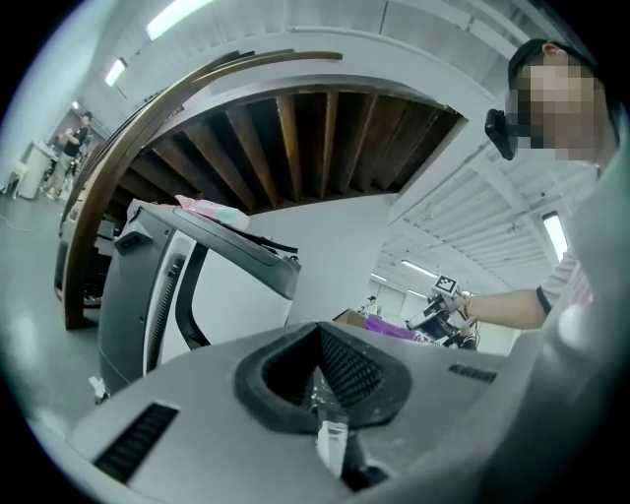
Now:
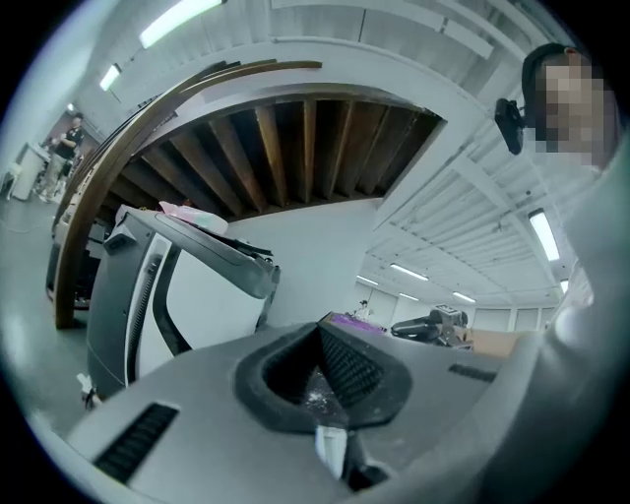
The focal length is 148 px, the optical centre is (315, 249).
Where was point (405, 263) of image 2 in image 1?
[416, 260]
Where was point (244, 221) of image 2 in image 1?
[257, 216]
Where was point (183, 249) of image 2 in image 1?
[210, 248]
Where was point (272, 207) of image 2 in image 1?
[286, 202]
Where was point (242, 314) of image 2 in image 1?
[273, 317]
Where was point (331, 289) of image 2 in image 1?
[345, 286]
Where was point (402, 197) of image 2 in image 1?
[418, 194]
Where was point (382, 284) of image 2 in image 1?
[391, 281]
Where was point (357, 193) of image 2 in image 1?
[373, 189]
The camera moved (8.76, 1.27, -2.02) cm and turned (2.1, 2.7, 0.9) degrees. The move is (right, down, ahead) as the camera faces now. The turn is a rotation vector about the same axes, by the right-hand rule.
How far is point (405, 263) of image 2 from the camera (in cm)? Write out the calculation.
Same point in image 1: (416, 260)
Lens distortion: too large to triangulate
Estimated depth ~ 374.5 cm
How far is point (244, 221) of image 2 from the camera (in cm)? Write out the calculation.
Same point in image 1: (257, 216)
Lens distortion: small
With the camera's turn undone = (257, 216) rotated by (-2.1, -2.7, -0.9) degrees = (249, 222)
Parallax in x = 249 - 244 = 5 px, too small to triangulate
Estimated depth ~ 169.5 cm
